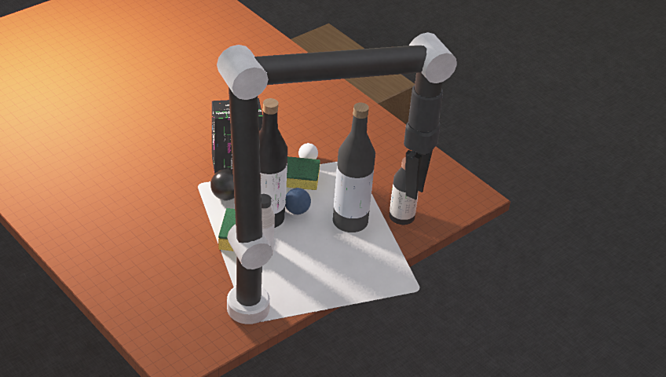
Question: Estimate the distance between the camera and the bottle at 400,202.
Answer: Approx. 2.56 meters

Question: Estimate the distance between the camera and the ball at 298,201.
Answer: Approx. 2.56 meters

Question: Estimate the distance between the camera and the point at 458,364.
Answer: Approx. 3.55 meters

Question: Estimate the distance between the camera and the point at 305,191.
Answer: Approx. 2.59 meters

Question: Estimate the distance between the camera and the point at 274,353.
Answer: Approx. 3.54 meters

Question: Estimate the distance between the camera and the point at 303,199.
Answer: Approx. 2.57 meters

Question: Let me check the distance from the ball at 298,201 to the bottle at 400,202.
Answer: Approx. 0.21 meters

